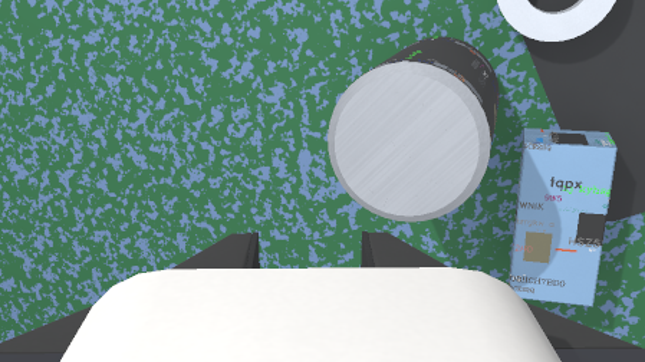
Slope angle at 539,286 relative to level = 0°
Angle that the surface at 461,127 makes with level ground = 0°
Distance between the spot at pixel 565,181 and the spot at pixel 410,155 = 11.1 centimetres
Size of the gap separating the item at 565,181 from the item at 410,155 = 1.7 centimetres
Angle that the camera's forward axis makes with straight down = 23°
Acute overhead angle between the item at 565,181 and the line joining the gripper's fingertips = 89°
